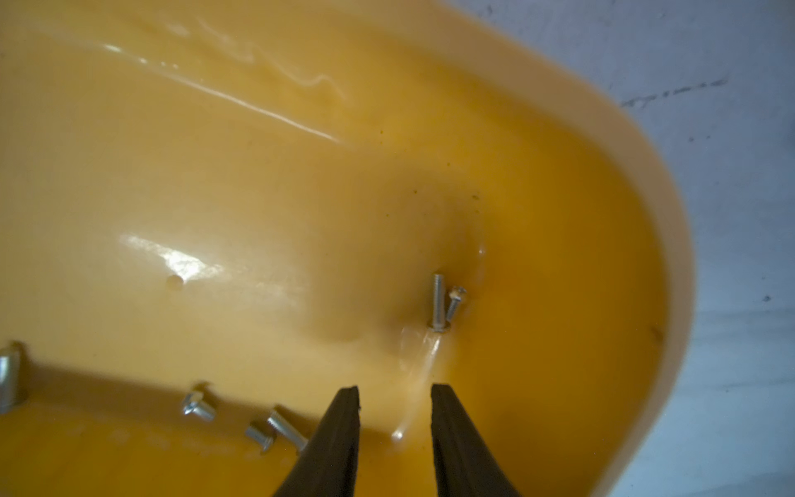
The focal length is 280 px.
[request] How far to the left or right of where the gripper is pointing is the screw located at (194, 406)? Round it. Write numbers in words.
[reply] left: nine centimetres
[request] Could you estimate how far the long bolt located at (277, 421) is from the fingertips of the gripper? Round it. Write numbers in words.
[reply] seven centimetres
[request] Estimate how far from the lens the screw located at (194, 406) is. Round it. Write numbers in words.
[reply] twelve centimetres
